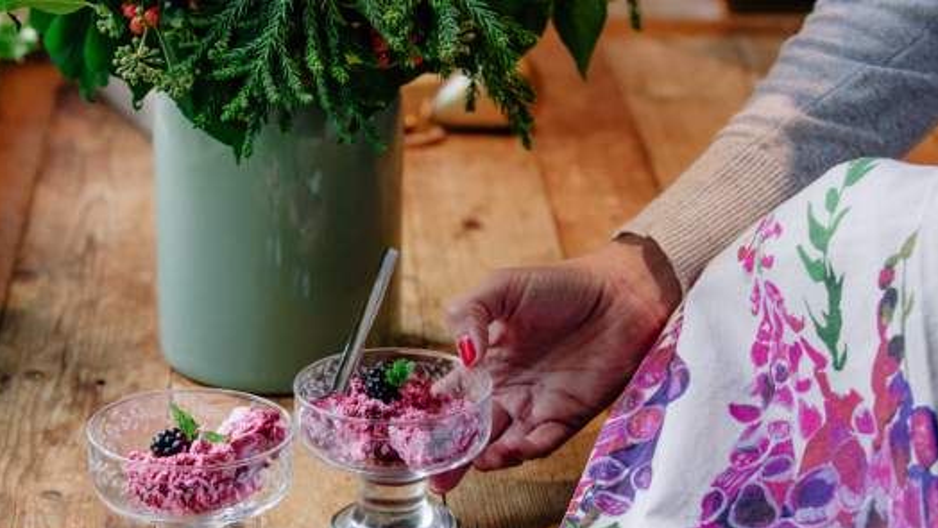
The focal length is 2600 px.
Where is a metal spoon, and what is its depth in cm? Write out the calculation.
Location: (366, 321)
Opposite edges: (335, 392), (394, 249)
Span in pixels = sqrt((394 - 335)^2 + (392 - 249)^2) = 155 px
Physical span: about 8.2 cm
Distance from the camera = focal length * physical span / span in pixels = 2600 * 8.2 / 155 = 137.5 cm
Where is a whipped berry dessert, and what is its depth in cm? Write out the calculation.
Location: (394, 419)
Opposite edges: (301, 417), (482, 421)
Span in pixels = sqrt((482 - 301)^2 + (421 - 417)^2) = 181 px
Physical span: about 9.3 cm
Distance from the camera = focal length * physical span / span in pixels = 2600 * 9.3 / 181 = 133.6 cm
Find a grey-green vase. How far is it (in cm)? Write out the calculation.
Location: (269, 246)
Opposite edges: (194, 378), (391, 110)
Span in pixels = sqrt((391 - 194)^2 + (378 - 110)^2) = 333 px
Physical span: about 18.9 cm
Distance from the camera = focal length * physical span / span in pixels = 2600 * 18.9 / 333 = 147.6 cm
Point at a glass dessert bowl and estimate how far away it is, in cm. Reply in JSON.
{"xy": [192, 484], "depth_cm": 126.9}
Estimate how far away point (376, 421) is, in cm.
131.7
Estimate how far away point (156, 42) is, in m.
1.37
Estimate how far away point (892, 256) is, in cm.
123.9
